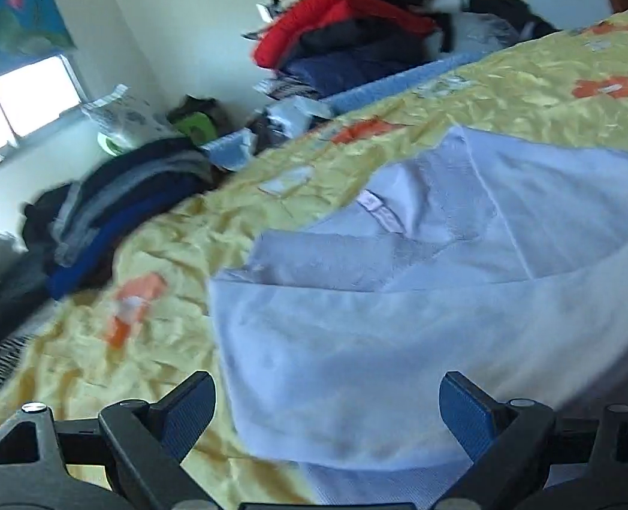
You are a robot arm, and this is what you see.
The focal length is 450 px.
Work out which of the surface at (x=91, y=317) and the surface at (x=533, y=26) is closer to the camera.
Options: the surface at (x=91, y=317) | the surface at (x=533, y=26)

the surface at (x=91, y=317)

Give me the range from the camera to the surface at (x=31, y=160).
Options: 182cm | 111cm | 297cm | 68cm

182cm

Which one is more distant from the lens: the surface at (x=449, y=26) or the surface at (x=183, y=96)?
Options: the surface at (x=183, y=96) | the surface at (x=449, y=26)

the surface at (x=183, y=96)

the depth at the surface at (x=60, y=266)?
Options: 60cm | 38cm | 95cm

60cm

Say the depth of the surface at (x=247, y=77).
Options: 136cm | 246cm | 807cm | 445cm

246cm

